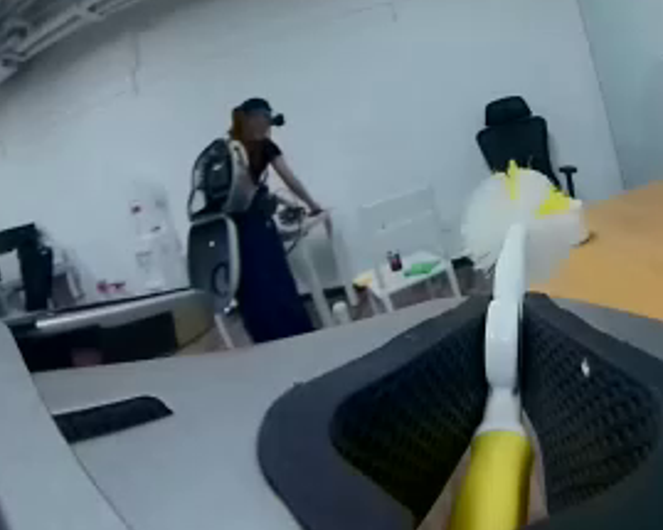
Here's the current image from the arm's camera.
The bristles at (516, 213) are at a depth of 0.14 m.
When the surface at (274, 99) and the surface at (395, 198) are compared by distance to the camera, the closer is the surface at (395, 198).
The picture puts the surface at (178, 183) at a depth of 3.39 m.
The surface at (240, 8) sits 2.79 m from the camera.
